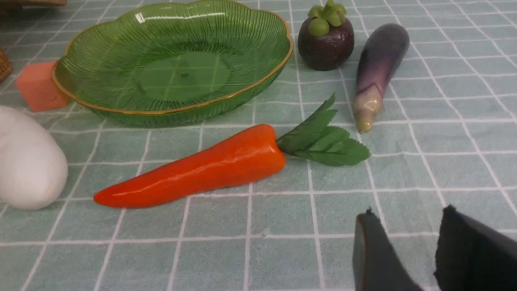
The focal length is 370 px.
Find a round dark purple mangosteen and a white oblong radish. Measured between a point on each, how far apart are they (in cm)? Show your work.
Round dark purple mangosteen: at (324, 40), depth: about 38.9 cm
White oblong radish: at (28, 161), depth: about 25.7 cm
Gap in the image plane: about 26.0 cm
Depth gap = 38.9 - 25.7 = 13.2 cm
Total distance = sqrt(gap in the image plane^2 + depth gap^2) = sqrt(26.0^2 + 13.2^2) = 29.2 cm
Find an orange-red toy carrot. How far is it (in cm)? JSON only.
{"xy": [202, 169], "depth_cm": 27.2}
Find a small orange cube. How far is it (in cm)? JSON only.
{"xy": [38, 89], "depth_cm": 37.0}
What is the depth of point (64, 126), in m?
0.355
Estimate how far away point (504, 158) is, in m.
0.302
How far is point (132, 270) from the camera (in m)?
0.243
